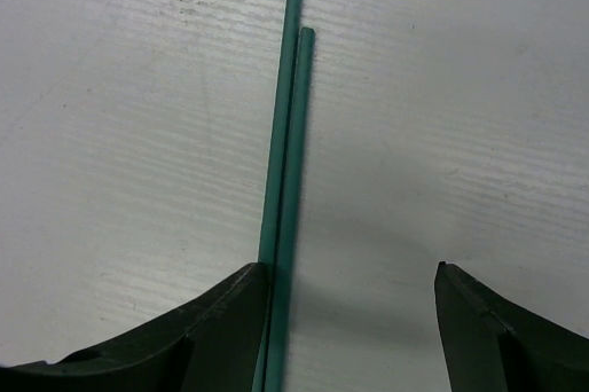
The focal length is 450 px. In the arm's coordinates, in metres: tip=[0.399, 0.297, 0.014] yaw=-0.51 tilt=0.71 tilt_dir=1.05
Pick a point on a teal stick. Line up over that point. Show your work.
Teal stick: at (292, 14)
Going straight down, the gripper lands at: (349, 267)
Gap right in the image ≈ -0.017 m
Gap up in the image ≈ 0.083 m
Image right, in the arm's axes = (cos(yaw), sin(yaw)) = (cos(-0.51), sin(-0.51)) = (0.873, -0.488)
Image up, in the arm's axes = (-sin(yaw), cos(yaw)) = (0.488, 0.873)
Move = gap right · image right + gap up · image up = -0.017 · (0.873, -0.488) + 0.083 · (0.488, 0.873) = (0.026, 0.081) m
Target = tip + move = (0.399, 0.297) + (0.026, 0.081) = (0.425, 0.378) m
Distance to move = √(0.026² + 0.081²) = 0.085 m
Already lined up (within 0.02 m)? 0.085 ≥ 0.02, so no
